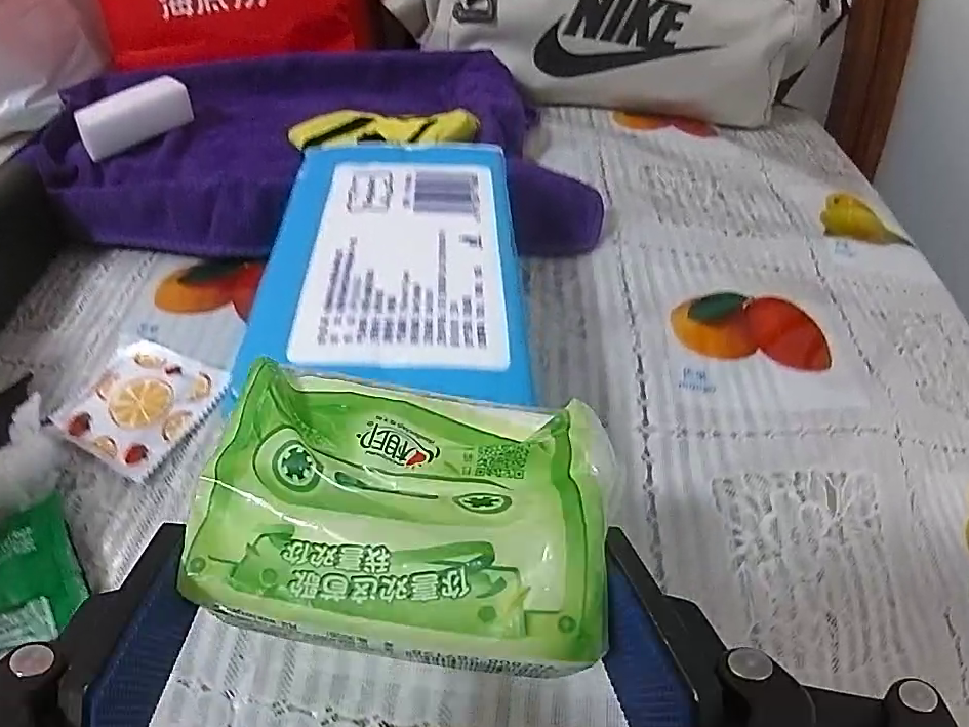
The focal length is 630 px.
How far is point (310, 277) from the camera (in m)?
0.206
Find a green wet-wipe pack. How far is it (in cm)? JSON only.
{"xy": [364, 517], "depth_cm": 10.5}
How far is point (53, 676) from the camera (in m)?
0.067
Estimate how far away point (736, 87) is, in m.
0.396
